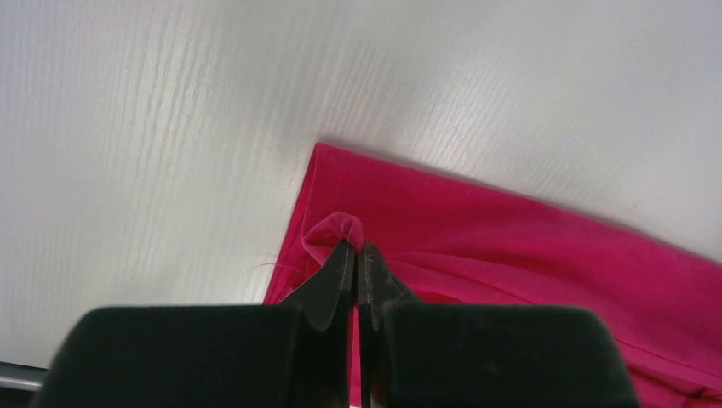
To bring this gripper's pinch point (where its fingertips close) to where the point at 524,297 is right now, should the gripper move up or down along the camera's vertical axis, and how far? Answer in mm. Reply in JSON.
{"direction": "down", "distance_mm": 41}

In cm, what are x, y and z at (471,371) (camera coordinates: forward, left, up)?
(3.1, -0.9, -1.4)

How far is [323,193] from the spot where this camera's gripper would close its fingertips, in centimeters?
6.3

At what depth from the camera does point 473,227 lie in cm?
22.1

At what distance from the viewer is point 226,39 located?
0.17 m

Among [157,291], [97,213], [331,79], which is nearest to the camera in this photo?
[331,79]

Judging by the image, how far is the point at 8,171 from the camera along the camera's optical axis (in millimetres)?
188

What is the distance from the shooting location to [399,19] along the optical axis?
0.559ft

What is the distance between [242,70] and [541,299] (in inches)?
8.85

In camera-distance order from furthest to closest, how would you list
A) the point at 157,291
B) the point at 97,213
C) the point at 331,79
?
the point at 157,291
the point at 97,213
the point at 331,79

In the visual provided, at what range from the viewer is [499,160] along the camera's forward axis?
208 mm

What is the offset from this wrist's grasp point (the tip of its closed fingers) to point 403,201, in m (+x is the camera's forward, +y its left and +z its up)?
(0.062, -0.027, 0.020)

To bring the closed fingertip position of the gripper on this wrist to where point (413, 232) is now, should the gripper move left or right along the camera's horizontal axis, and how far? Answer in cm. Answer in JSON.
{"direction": "right", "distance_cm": 3.4}

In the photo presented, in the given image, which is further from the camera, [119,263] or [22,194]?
[119,263]

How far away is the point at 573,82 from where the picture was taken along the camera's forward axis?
0.19 m

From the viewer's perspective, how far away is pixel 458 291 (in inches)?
9.03

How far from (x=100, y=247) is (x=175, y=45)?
0.421 feet

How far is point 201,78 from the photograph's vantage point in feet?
0.57

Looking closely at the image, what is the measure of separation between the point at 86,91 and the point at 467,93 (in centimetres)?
18.6

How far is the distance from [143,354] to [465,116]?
189mm

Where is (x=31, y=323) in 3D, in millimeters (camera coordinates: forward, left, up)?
(236, 213, -77)

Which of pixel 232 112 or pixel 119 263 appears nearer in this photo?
pixel 232 112

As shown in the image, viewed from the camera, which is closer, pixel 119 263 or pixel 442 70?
pixel 442 70

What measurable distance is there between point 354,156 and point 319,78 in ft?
0.14

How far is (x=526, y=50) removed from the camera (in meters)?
0.18

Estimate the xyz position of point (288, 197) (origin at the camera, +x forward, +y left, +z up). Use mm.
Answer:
(209, 41, 4)

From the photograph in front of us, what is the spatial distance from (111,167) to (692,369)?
1.410 feet
